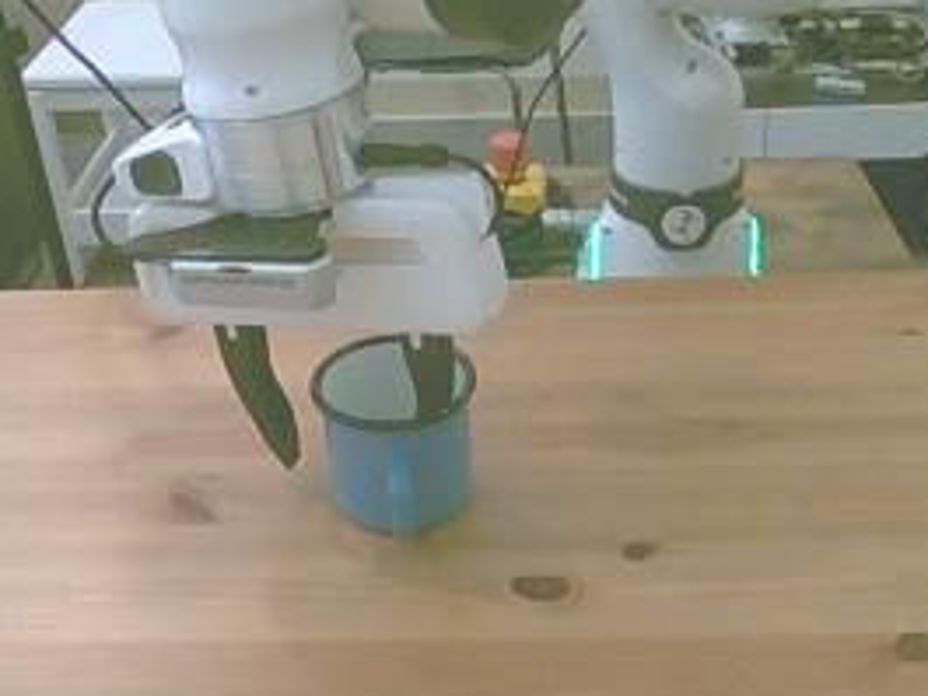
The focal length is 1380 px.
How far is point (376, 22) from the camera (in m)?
0.682
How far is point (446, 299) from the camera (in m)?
0.678
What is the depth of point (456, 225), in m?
0.655
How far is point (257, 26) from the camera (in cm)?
60.8
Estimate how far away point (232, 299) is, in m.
0.723
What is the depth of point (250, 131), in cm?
63.3
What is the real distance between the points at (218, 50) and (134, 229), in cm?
13.2
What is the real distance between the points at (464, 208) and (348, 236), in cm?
6.2
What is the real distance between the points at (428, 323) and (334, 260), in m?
0.057
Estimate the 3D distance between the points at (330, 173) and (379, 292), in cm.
6.9
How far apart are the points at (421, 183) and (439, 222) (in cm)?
2.2
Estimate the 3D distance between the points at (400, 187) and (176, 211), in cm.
11.8
